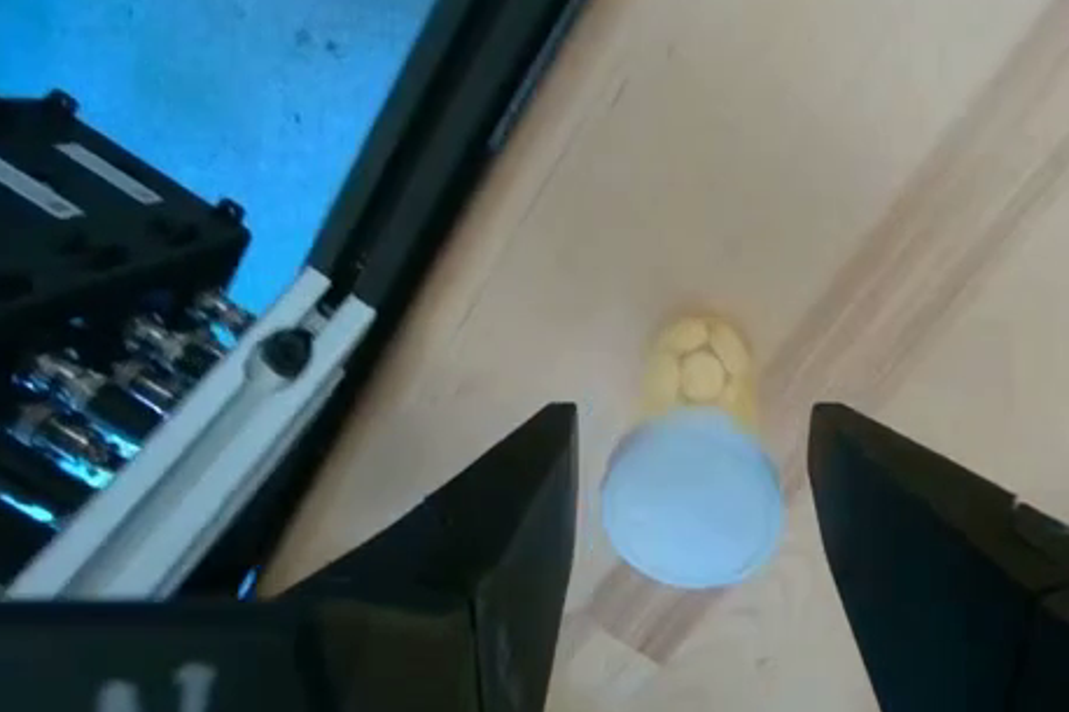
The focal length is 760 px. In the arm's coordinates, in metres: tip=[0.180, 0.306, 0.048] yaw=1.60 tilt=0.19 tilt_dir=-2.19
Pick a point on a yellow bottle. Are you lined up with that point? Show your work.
Yellow bottle: pixel (692, 491)
Going straight down, the gripper lands at: (702, 437)
Error right in the image ≈ -0.001 m
Error up in the image ≈ -0.008 m
Image right, in the arm's axes = (cos(yaw), sin(yaw)) = (cos(1.60), sin(1.60)) = (-0.029, 1.000)
Image up, in the arm's axes = (-sin(yaw), cos(yaw)) = (-1.000, -0.029)
Move = error right * image right + error up * image up = -0.001 * (-0.029, 1.000) + (-0.008) * (-1.000, -0.029) = (0.008, -0.001) m
New position = tip + move = (0.180, 0.306) + (0.008, -0.001) = (0.188, 0.305) m
Length of the move = sqrt(0.008^2 + (-0.001)^2) = 0.008 m
Lined up (within 0.02 m)? 0.008 < 0.02, so yes
